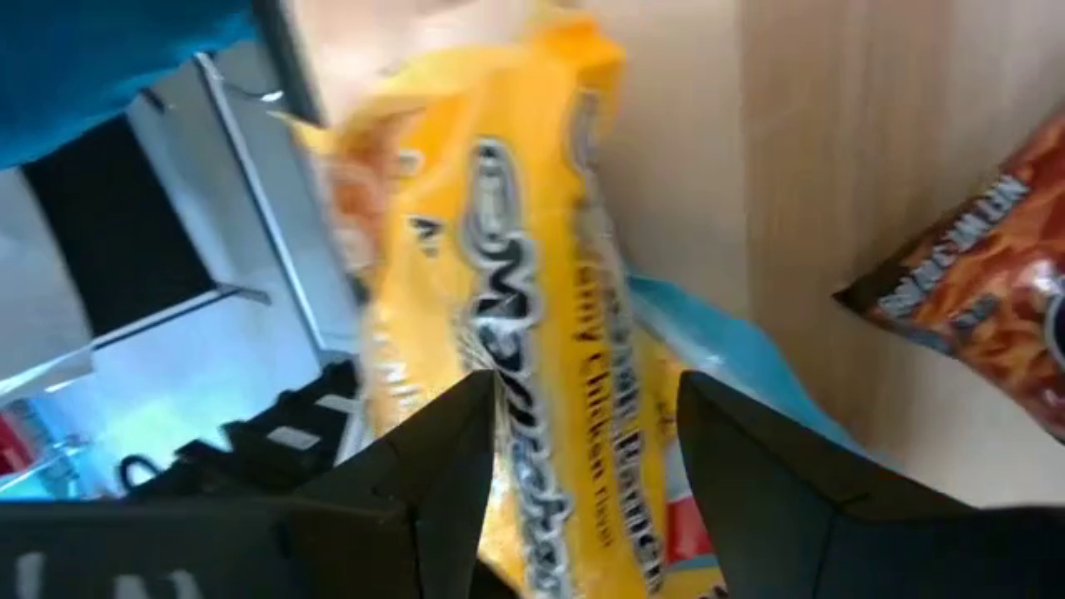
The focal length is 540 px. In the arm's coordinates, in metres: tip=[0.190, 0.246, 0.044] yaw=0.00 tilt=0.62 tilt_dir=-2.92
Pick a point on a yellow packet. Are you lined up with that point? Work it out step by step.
Yellow packet: at (496, 277)
Going straight down, the gripper lands at: (591, 395)
Error right in the image ≈ -0.015 m
Error up in the image ≈ 0.027 m
Image right, in the arm's axes = (cos(yaw), sin(yaw)) = (cos(0.00), sin(0.00)) = (1.000, 0.000)
Image up, in the arm's axes = (-sin(yaw), cos(yaw)) = (0.000, 1.000)
Move = error right × image right + error up × image up = -0.015 × (1.000, 0.000) + 0.027 × (0.000, 1.000) = (-0.015, 0.027) m
Target = tip + move = (0.190, 0.246) + (-0.015, 0.027) = (0.175, 0.273) m
Distance to move = √((-0.015)² + 0.027²) = 0.031 m
Lined up (within 0.02 m)? 0.031 ≥ 0.02, so no
